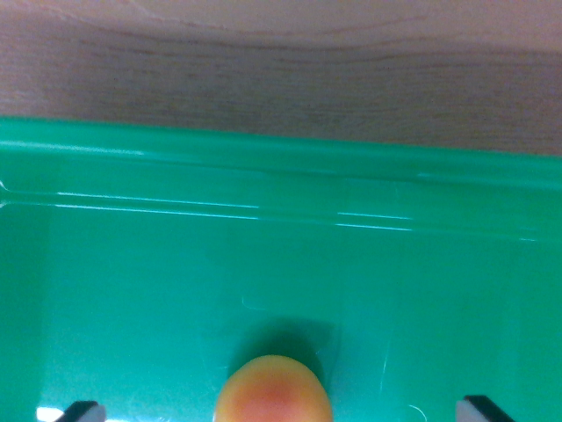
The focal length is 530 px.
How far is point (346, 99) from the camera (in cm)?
31.1
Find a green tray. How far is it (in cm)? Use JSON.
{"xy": [264, 158], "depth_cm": 18.3}
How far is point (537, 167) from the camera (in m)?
0.183
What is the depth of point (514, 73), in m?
0.310
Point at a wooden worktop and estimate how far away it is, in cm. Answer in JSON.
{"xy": [281, 79], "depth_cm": 31.0}
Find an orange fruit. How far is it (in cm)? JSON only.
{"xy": [274, 391], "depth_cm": 26.6}
